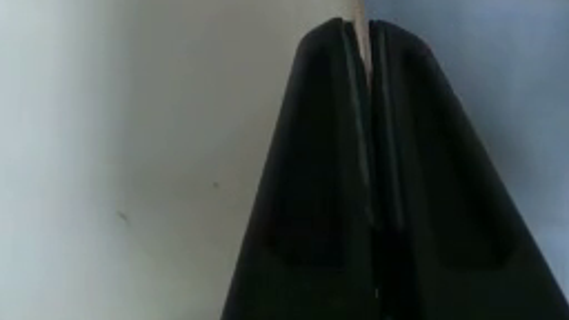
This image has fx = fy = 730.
If I'm looking through this camera, how far away is the surface at (105, 145) in mm? Leave out the unit. Answer: 176
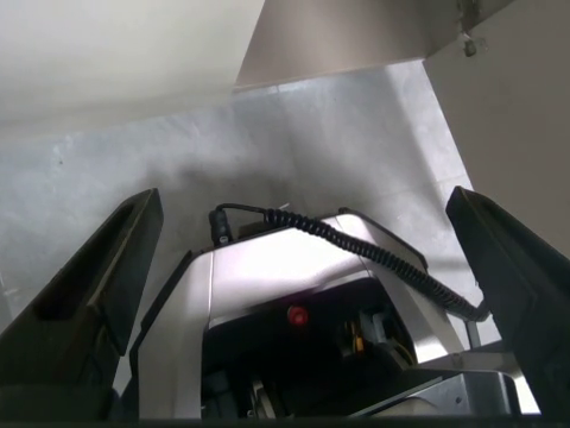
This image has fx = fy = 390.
If I'm looking through this camera, how far away is the surface at (365, 265) in mm? Leave out the unit. Answer: 547
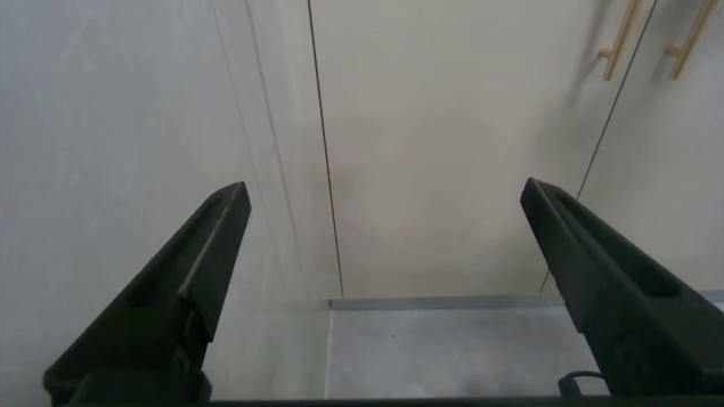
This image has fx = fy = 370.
If I'm looking through this camera, how far away is the surface at (422, 359) in mm? Leave out the unit. Answer: 764
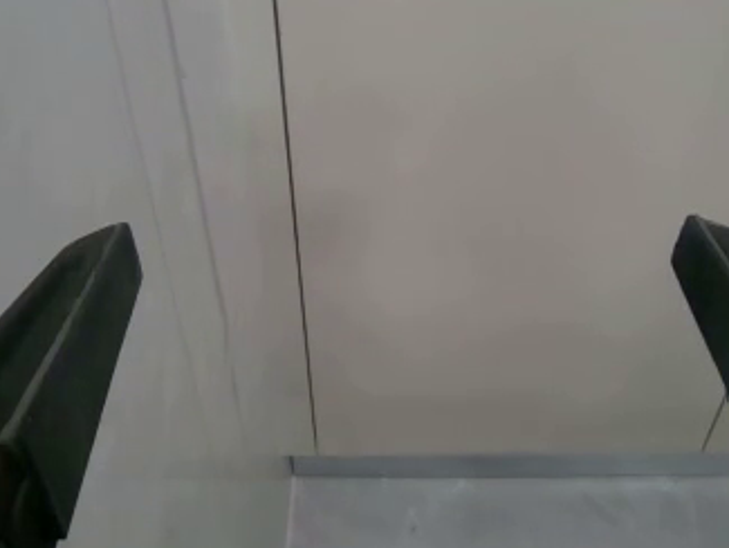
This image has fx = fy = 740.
If I'm looking through this camera, how far away is the surface at (391, 19) in mm? Leave out the unit. Answer: 466
